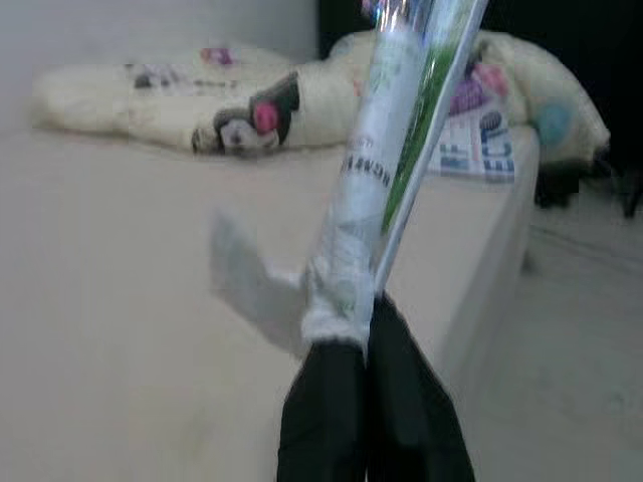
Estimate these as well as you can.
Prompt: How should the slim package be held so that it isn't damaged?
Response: Gently, without crushing it.

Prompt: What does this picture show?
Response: A black gripper holds a slim white and green package above a pale, flat surface, with a bunched-up cream patterned cloth behind it.

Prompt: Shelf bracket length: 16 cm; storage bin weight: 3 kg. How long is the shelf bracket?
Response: The shelf bracket is 16 cm long.

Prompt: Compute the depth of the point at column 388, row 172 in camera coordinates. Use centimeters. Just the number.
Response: 11.0

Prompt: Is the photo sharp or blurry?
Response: Somewhat blurry and grainy.

